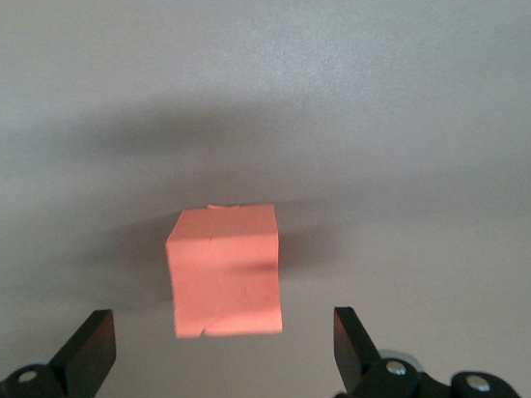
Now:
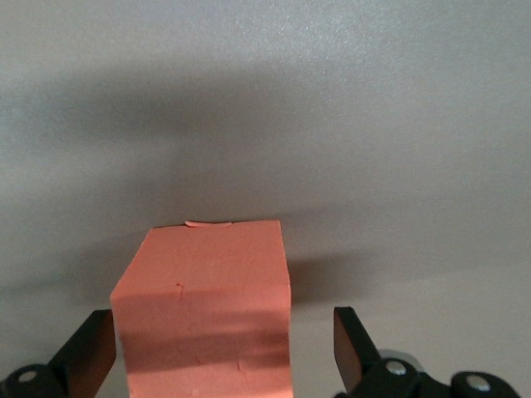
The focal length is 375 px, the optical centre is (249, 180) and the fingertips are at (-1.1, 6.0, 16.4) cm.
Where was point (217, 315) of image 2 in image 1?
[232, 254]
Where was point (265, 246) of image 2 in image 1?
[263, 218]
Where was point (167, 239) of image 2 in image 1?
[196, 214]
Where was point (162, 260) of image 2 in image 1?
[194, 226]
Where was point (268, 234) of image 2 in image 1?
[266, 211]
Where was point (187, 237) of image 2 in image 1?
[210, 213]
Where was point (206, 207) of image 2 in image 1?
[221, 195]
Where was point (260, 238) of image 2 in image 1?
[259, 213]
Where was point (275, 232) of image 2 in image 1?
[270, 210]
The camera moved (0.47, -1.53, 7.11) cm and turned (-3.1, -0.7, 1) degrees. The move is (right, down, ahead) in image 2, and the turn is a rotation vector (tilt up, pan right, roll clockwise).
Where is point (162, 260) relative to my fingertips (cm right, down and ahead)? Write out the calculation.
Match in image 1: (194, 226)
Lens distortion: small
Corrected for the turn = (194, 226) rotated by (3.1, 0.7, -1) degrees = (200, 206)
Parallax in y = 206 - 260 = -54 px
Pixels from centre = 206 - 180 = 26 px
Depth = (focal length · move down - pixels from centre · move ahead) / parallax = (375 · (-1.53) - 26 · 7.11) / (-54) = (-573.75 - 184.86) / (-54) = -758.61 / (-54) = 14.0 cm
Right of the camera = (x - centre x) · depth / focal length = (162 - 249) · 14.0 / 375 = -3.2 cm
Down from the camera = (y - centre y) · depth / focal length = (260 - 180) · 14.0 / 375 = 3.0 cm
Offset = (right, down, depth) - fingertips = (-3.2, 3.0, 14.0) - (-1.1, 6.0, 16.4) = (-2.1, -3.0, -2.4) cm
Would closing now pinch that exact spot? no
